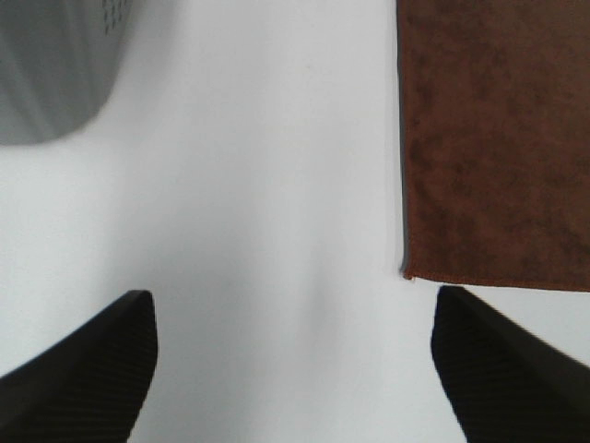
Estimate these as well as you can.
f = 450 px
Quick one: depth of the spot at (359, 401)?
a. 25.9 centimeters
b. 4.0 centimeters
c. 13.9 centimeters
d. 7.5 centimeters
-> a. 25.9 centimeters
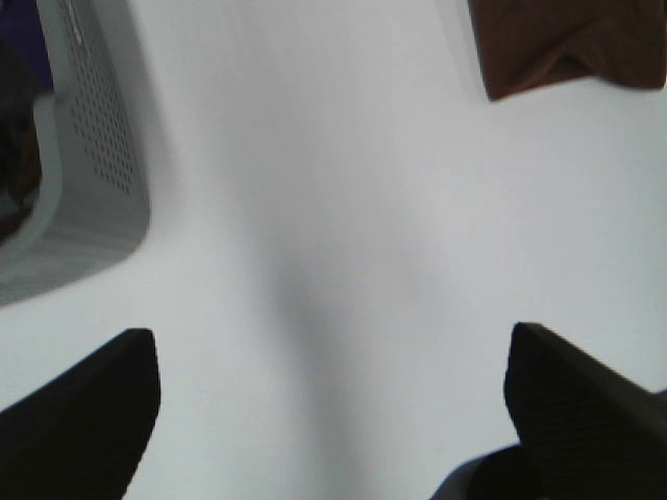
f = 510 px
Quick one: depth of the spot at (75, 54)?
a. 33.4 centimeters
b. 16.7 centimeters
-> a. 33.4 centimeters
